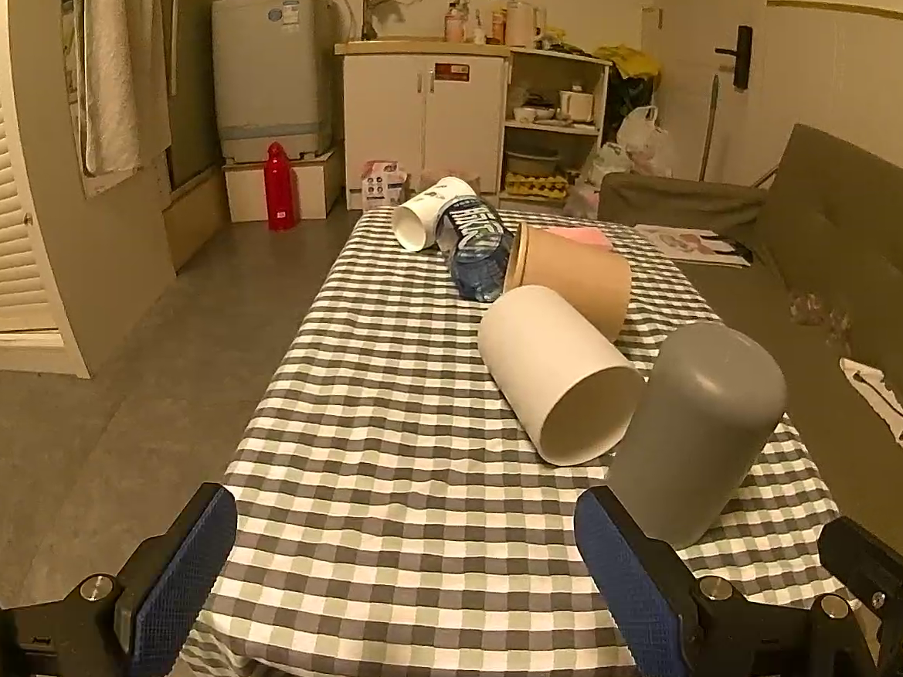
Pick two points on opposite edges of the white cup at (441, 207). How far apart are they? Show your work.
Actual size ≈ 10.0 cm
Opposite edges: (396, 237), (472, 188)
Size in the image = √((472 − 396)² + (237 − 188)²) = 90 px
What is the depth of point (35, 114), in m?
0.766
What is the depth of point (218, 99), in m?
1.765
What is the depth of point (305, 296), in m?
1.506
